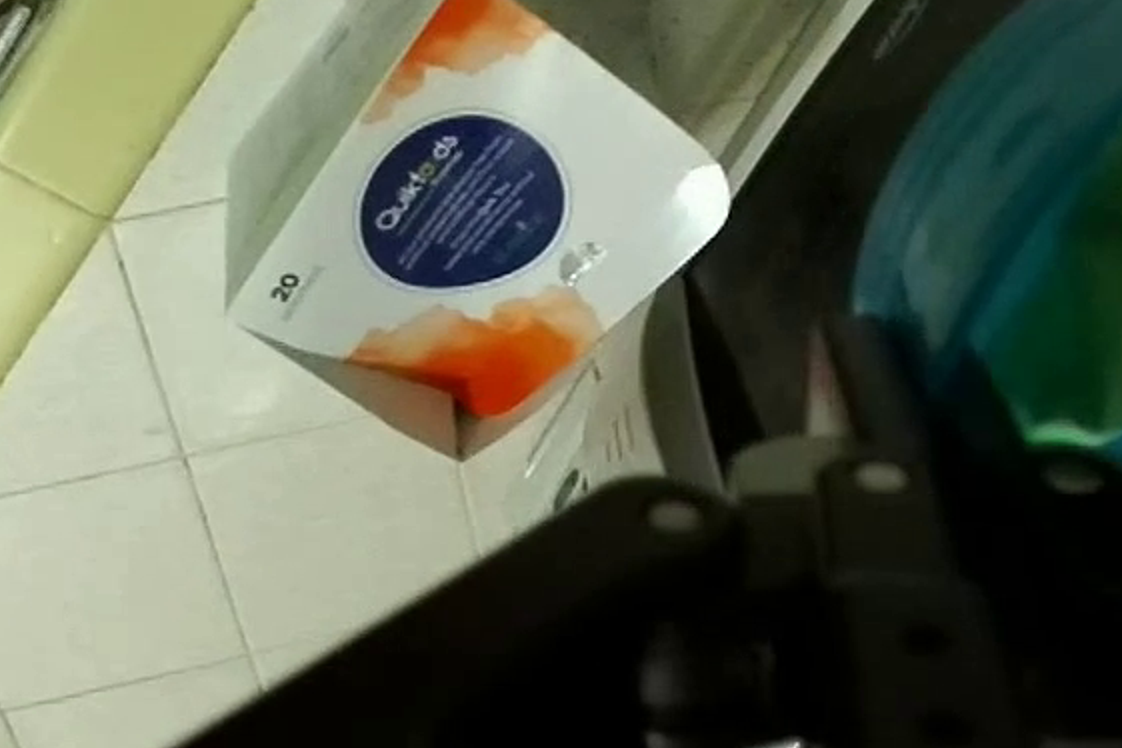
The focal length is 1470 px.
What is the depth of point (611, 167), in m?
0.454
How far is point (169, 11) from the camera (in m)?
0.527
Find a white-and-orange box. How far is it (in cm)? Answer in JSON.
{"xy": [471, 191], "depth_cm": 45.6}
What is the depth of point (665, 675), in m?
0.121
